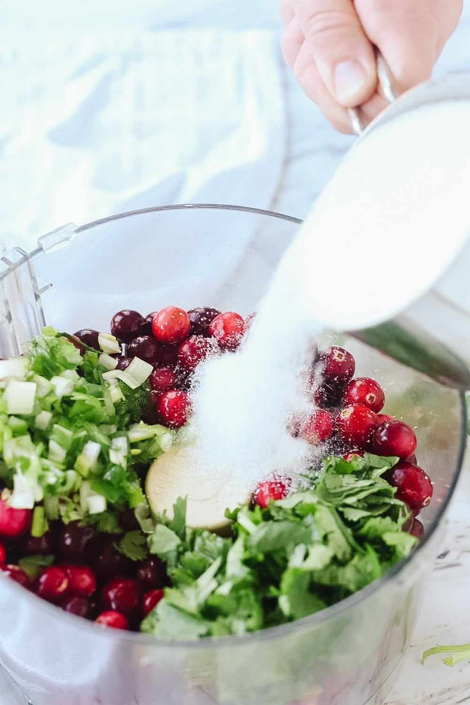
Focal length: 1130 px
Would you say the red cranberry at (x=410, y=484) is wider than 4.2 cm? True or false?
false
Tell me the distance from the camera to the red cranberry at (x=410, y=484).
37.9 cm
